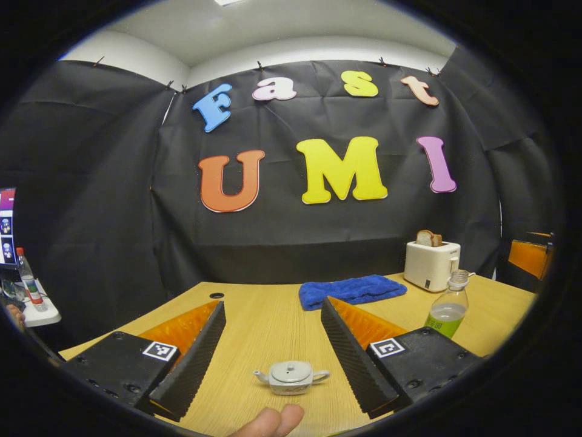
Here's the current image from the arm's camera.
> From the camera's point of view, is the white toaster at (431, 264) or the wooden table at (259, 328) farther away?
the white toaster
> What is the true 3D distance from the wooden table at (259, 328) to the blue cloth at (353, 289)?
approx. 29.2 cm
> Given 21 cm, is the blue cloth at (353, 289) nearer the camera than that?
no
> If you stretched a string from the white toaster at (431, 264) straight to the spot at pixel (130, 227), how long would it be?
approx. 110.8 cm
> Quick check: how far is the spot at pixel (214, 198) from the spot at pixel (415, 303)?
approx. 82.1 cm
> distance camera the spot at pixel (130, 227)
approx. 61.6 cm
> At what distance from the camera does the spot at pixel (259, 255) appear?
approx. 69.8 cm
